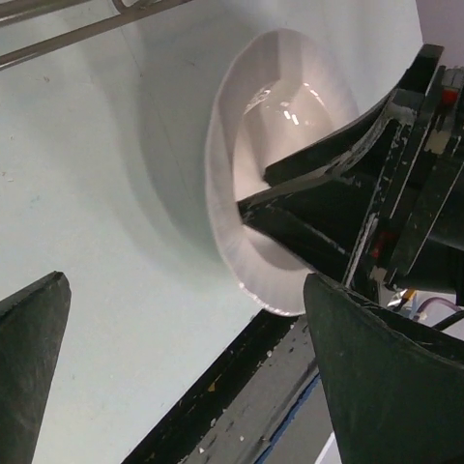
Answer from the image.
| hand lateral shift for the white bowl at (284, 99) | 7.3 cm to the right |
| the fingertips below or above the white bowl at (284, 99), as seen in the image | below |
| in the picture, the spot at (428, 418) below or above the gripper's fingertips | below |
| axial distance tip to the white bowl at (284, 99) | 18.7 cm |
